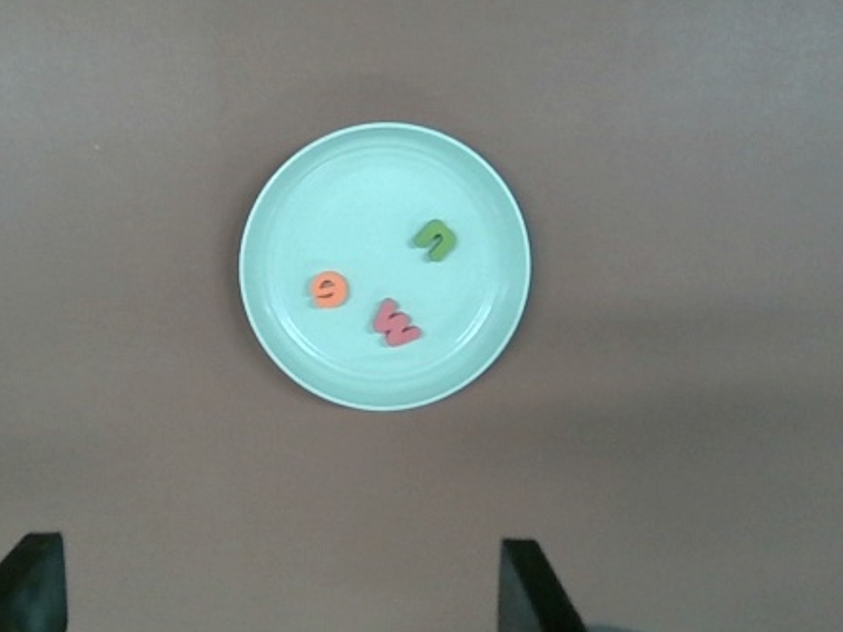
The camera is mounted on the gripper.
(1) Judging by the image, how wide do you think the blue plate at x=346, y=207 is?
Solution: 19.8cm
